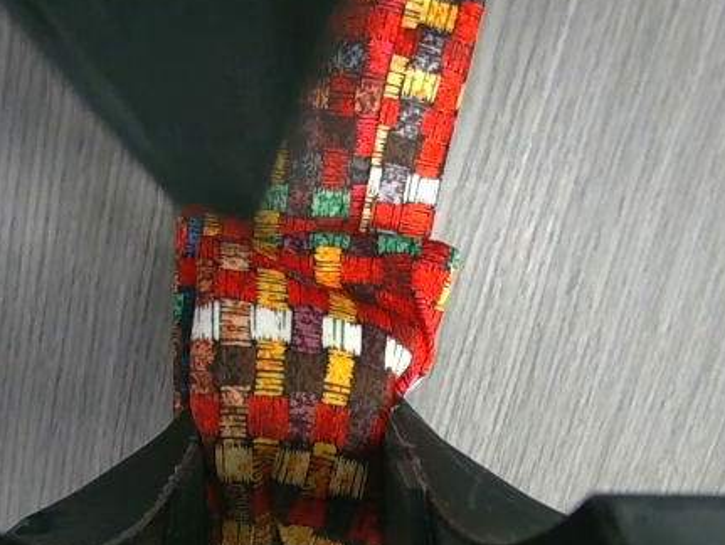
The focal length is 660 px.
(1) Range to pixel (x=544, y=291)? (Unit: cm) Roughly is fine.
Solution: Seen from the camera, pixel (x=544, y=291) lies at a depth of 16 cm.
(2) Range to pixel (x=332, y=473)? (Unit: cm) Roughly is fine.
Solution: Seen from the camera, pixel (x=332, y=473) lies at a depth of 11 cm.
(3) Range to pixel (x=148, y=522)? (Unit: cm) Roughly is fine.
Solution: Seen from the camera, pixel (x=148, y=522) lies at a depth of 7 cm.
